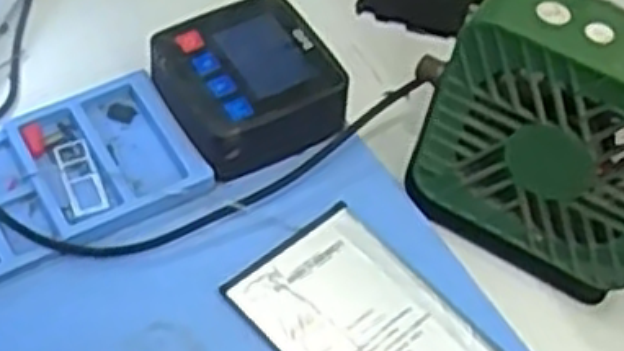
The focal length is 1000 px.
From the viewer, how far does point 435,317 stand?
0.393 metres

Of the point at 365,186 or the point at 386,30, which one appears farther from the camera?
the point at 386,30

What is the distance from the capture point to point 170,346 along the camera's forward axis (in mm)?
385

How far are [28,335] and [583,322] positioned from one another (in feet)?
0.727

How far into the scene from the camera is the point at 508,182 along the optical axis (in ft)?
1.292

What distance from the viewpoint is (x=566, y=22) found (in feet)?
1.169

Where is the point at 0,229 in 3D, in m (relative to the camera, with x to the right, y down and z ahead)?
(-0.127, 0.022, 0.400)

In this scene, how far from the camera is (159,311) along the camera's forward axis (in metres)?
0.390

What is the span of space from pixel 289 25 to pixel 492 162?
11.6 cm

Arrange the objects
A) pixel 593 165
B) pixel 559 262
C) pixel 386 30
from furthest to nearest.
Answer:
pixel 386 30 > pixel 559 262 > pixel 593 165

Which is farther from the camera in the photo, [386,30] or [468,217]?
[386,30]

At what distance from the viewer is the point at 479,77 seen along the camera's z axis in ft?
1.209

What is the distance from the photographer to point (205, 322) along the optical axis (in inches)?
15.37

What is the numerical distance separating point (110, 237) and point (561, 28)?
0.192 metres

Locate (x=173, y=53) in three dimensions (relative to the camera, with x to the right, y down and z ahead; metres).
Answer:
(-0.060, -0.053, 0.432)

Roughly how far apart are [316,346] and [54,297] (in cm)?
10.5

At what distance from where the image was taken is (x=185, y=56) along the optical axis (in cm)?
43.1

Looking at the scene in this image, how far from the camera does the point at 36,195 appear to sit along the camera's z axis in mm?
412

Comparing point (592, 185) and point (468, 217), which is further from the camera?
point (468, 217)

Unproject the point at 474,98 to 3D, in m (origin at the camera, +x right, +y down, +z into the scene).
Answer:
(0.060, -0.028, 0.376)

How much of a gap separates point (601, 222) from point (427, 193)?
0.071 meters

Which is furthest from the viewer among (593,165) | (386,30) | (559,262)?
(386,30)
